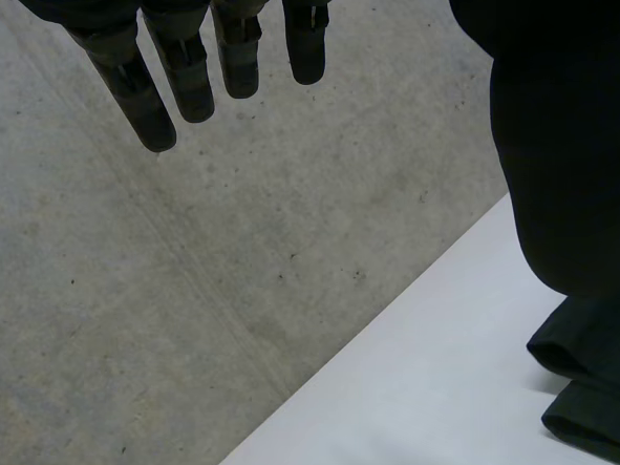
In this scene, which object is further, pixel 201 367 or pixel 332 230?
pixel 332 230

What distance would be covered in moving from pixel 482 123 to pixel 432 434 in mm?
726

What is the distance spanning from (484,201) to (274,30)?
520 millimetres

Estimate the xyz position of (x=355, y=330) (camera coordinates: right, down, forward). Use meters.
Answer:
(0.075, 0.162, 0.678)

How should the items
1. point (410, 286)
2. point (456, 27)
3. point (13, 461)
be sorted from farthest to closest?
point (456, 27), point (410, 286), point (13, 461)

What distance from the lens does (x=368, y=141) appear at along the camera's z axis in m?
0.760

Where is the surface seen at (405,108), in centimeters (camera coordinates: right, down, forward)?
(18.7, -24.2, 80.5)

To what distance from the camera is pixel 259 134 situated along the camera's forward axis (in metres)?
0.685

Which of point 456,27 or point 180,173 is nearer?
point 180,173

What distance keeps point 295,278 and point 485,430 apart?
0.401 metres

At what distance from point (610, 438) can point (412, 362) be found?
249 mm

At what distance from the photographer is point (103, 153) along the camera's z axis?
59.4 cm

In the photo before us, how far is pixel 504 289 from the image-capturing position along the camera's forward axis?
0.473 metres

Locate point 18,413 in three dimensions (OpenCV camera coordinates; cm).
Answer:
(-35.5, 22.0, 50.1)

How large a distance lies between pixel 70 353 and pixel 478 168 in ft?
2.574

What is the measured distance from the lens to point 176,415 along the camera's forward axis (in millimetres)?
562

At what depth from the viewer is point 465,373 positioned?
0.375m

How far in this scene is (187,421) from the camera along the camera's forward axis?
1.851 feet

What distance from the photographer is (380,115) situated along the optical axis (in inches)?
30.71

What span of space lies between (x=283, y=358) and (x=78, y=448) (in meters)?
0.287

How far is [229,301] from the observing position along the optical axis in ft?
2.022

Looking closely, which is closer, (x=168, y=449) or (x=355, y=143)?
(x=168, y=449)

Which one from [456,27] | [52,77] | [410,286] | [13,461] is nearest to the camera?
[13,461]
